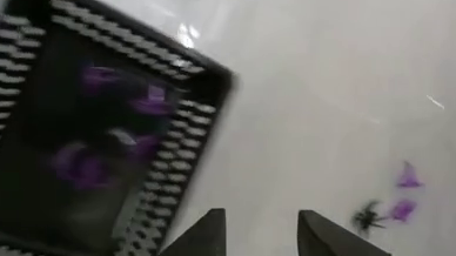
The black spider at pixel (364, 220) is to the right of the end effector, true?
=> Yep.
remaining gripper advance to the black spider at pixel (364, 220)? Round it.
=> 18 centimeters.
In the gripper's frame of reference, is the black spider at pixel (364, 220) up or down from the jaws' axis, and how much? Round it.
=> Down: 10 centimeters.
